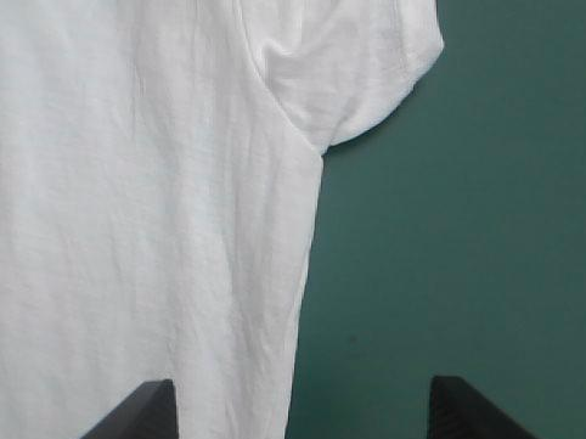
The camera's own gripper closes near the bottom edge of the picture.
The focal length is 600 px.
remaining stroke from fingertips to the T-shirt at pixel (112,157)	16.1 cm.
fingertip-to-sleeve distance	20.1 cm.
in-plane offset from the gripper's centerline to the T-shirt	8.0 cm to the left, 2.3 cm up.
